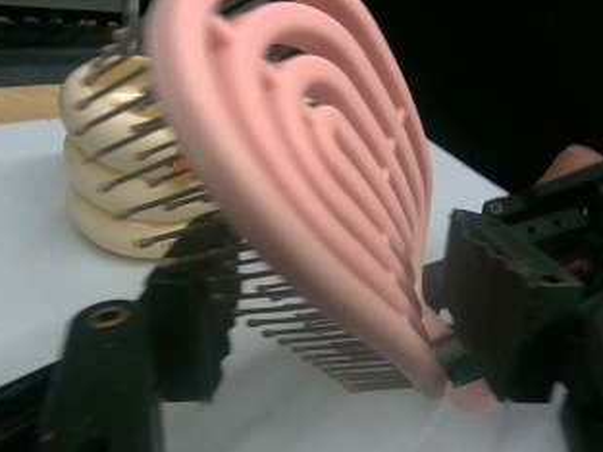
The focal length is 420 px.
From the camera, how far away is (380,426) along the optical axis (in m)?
0.23

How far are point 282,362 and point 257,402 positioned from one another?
2.9 cm

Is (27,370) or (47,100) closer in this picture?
(27,370)

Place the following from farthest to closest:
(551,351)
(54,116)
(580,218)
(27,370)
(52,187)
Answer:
(54,116), (52,187), (27,370), (580,218), (551,351)

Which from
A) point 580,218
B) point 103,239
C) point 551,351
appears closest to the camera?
point 551,351

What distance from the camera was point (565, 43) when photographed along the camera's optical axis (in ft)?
2.70

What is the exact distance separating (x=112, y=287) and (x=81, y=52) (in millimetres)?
1888

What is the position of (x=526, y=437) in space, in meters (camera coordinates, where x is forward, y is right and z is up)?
(0.254, 0.139, -0.130)

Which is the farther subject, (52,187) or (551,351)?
(52,187)

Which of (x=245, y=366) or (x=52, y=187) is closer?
(x=245, y=366)

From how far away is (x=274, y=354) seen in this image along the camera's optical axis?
246 millimetres

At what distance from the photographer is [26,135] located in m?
0.33

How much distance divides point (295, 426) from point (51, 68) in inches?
72.34

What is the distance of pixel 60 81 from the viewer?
1564 mm

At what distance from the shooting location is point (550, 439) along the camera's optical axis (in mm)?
257

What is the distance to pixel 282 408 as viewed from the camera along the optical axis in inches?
8.80

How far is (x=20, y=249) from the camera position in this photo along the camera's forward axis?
9.85 inches

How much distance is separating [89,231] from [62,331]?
0.06 metres

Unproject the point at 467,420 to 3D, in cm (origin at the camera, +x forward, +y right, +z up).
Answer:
(25.1, 10.0, -11.8)

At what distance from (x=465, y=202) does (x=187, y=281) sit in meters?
0.42

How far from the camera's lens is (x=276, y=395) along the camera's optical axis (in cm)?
22.8

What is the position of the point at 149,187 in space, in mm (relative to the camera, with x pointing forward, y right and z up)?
(224, -81, 21)

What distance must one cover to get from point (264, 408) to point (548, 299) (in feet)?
0.60
